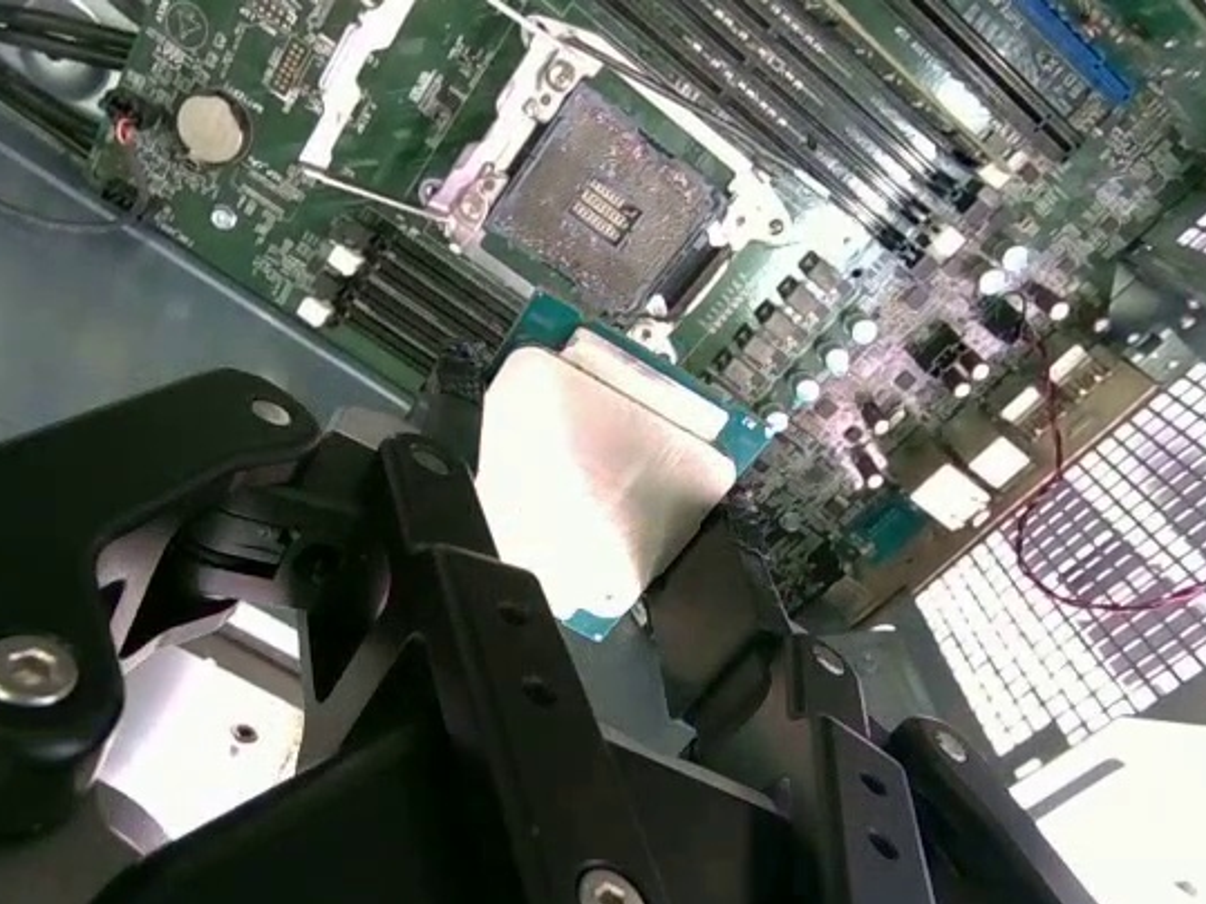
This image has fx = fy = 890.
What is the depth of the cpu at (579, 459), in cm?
15.1
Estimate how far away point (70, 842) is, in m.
0.06
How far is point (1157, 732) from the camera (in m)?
0.20
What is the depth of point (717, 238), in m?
0.28
